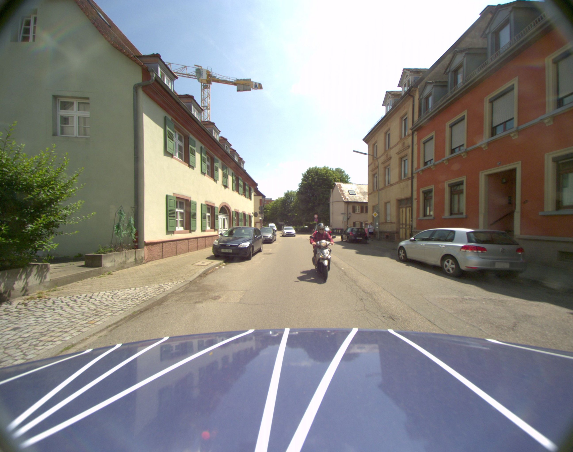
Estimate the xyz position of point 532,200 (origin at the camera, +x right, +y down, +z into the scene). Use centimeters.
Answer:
(891, -102, 731)

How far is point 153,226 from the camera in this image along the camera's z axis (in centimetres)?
792

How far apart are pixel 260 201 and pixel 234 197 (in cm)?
1350

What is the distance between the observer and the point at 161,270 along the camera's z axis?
7089mm

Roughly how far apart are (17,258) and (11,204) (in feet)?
3.54

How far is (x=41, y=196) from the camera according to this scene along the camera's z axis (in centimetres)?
398

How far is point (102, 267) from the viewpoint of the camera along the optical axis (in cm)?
576

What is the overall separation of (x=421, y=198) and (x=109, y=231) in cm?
1689

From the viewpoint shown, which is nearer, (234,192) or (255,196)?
(234,192)

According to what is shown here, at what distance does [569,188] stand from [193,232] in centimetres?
1521

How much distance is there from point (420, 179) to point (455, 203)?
318 cm

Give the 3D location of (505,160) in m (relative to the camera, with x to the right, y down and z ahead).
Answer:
(8.92, -2.76, 8.24)

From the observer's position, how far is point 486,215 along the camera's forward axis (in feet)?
29.9

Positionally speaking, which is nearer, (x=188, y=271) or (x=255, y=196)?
(x=188, y=271)

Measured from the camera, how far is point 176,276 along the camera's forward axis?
20.7 feet

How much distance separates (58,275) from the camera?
17.3 feet

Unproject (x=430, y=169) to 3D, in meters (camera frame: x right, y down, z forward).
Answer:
(9.03, -3.74, 12.74)

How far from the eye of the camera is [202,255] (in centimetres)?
1052

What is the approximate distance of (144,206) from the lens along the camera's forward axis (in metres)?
7.45

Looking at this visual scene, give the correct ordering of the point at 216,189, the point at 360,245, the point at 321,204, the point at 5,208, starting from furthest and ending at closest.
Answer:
the point at 321,204 > the point at 360,245 > the point at 216,189 > the point at 5,208

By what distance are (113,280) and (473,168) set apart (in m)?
15.1

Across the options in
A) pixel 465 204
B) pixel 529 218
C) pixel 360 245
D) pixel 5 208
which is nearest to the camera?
pixel 5 208

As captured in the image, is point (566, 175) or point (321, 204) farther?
point (321, 204)
